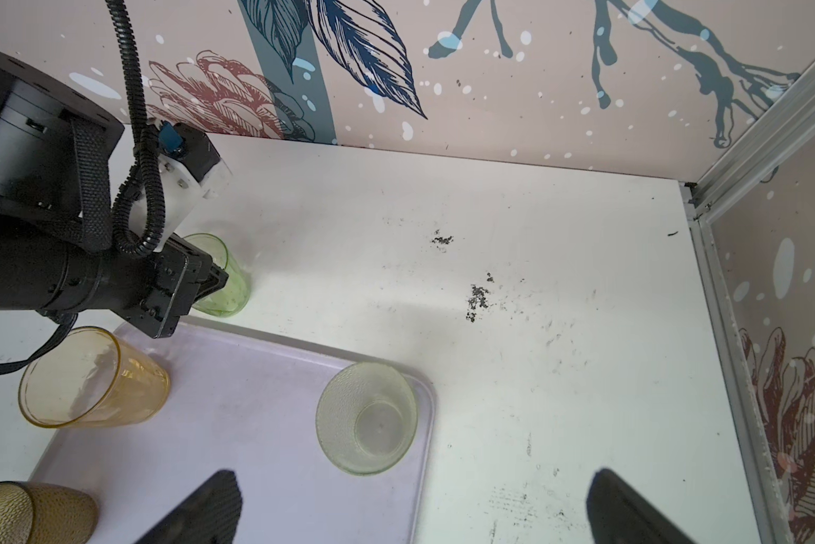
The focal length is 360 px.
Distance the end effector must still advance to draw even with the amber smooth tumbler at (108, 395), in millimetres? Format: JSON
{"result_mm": 175}
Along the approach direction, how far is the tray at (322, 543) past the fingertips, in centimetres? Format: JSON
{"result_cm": 13.6}
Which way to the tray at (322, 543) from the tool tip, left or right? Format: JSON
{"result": "left"}
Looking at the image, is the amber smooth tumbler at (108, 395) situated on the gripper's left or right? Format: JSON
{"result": "left"}
